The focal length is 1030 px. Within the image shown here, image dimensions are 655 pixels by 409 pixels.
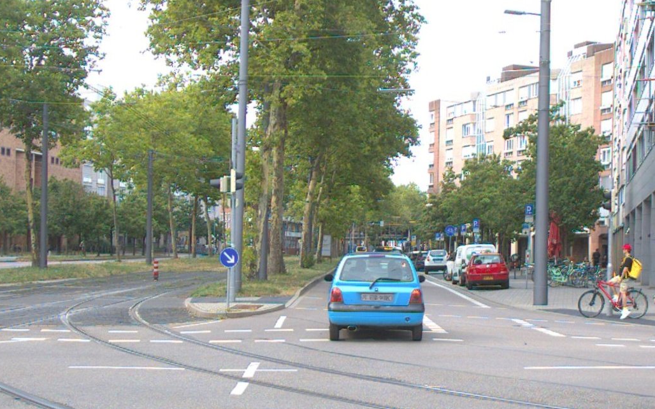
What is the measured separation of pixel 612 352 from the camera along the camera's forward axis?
1588cm

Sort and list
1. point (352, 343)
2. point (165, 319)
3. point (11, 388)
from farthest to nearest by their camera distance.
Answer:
point (165, 319), point (352, 343), point (11, 388)

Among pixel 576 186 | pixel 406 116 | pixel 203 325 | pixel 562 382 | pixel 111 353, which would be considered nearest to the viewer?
pixel 562 382

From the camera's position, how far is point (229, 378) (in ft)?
41.2

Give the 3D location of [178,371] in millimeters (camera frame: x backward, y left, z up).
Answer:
(-12968, 1886, -2017)

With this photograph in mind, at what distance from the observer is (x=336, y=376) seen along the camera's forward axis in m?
12.7

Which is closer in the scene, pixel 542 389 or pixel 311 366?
pixel 542 389

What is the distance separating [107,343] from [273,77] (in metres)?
18.8

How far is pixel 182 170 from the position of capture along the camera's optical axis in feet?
260

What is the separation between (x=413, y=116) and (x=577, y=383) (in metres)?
51.4

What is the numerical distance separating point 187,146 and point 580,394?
67995 millimetres

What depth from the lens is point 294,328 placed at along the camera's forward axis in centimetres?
1931

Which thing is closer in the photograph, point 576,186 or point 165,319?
point 165,319

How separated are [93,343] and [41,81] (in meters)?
32.5

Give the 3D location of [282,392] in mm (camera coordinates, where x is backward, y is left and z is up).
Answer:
(-11223, 492, -1967)

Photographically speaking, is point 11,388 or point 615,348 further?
point 615,348

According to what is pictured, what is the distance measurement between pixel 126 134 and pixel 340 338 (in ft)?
204

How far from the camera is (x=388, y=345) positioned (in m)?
16.4

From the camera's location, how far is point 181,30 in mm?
38552

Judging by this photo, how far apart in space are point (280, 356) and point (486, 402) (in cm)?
492

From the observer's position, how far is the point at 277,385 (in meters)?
11.9

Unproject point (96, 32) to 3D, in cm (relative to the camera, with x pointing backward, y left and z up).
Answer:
(-5028, 1109, 788)

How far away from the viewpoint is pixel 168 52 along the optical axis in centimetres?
3547
